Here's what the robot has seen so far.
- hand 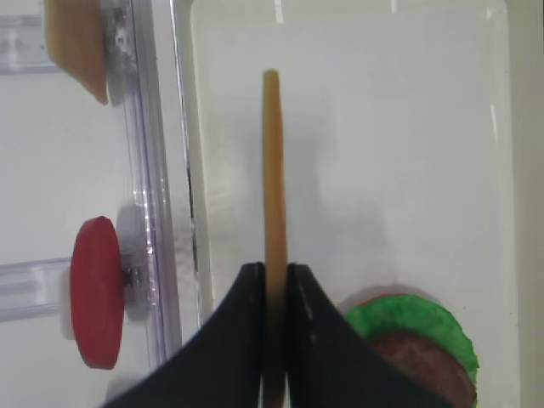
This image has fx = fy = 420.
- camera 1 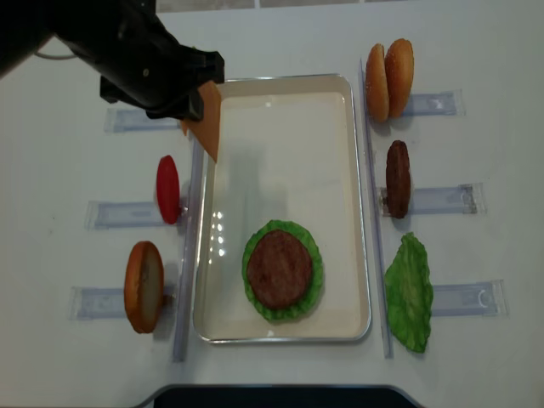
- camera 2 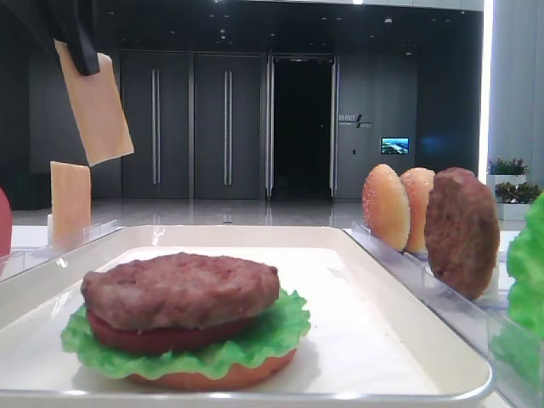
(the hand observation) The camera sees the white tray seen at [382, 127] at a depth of 11.6 in.
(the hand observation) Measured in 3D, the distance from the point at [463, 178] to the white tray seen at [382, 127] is 2.8 in.
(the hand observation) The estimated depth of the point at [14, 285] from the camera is 10.2 in.
